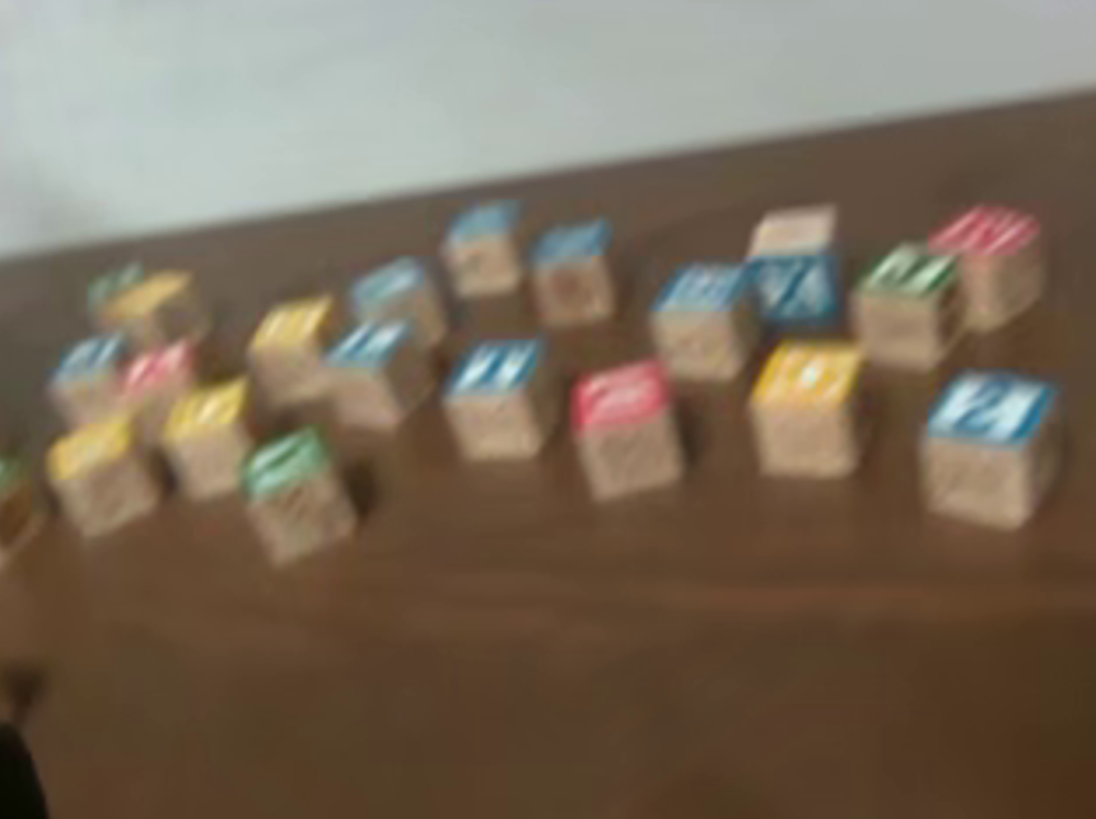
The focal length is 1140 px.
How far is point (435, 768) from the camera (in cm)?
31.0
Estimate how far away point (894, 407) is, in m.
0.390
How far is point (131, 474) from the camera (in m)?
0.442
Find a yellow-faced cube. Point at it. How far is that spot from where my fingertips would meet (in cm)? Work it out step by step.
Where the fingertips would meet: at (578, 793), depth ≈ 9.5 cm
Yellow-faced cube: at (807, 404), depth ≈ 35.6 cm
Ahead = object depth - fingertip depth = 35.6 - 9.5 = 26.1 cm
Right of the fingertips ≈ 7.1 cm
Down from the fingertips ≈ -2.6 cm
Straight-line distance = √(ahead² + right² + down²) = √(26.1² + 7.1² + (-2.6)²) = 27.2 cm
